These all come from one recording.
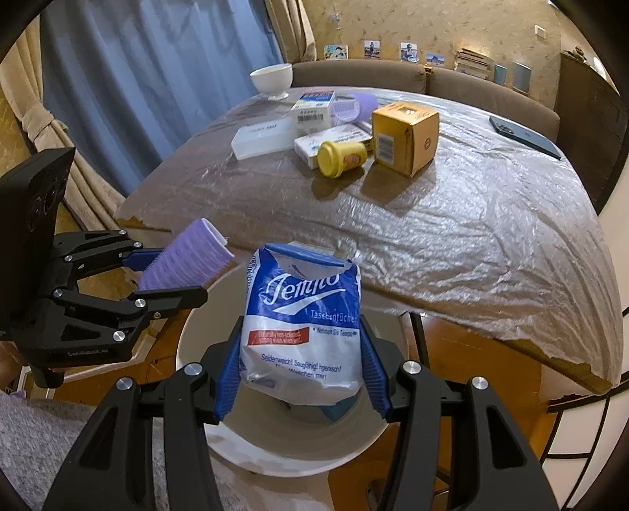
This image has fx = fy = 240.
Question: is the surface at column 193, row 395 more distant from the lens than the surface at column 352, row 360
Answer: nope

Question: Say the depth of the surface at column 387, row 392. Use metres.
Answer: 0.07 m

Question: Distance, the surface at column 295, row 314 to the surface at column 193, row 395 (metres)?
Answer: 0.05 m

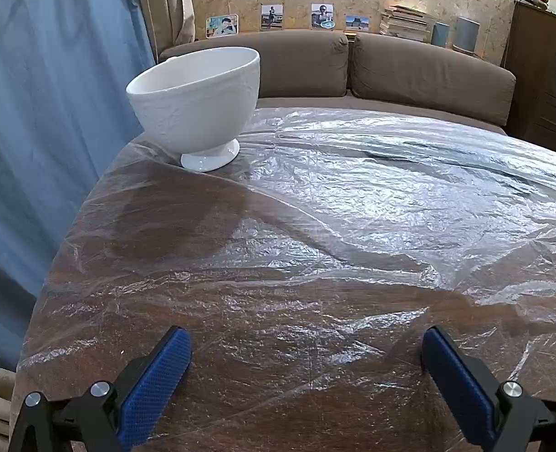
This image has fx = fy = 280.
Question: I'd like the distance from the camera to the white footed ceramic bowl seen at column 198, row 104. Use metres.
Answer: 0.13 m

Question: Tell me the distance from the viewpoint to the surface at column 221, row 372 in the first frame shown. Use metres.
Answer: 0.07 m

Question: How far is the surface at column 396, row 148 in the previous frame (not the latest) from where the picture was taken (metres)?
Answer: 0.18 m

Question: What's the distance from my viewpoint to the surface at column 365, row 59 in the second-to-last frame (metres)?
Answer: 1.11 m

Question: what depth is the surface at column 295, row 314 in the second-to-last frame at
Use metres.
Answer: 0.10 m

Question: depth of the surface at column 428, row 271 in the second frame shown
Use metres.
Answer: 0.11 m

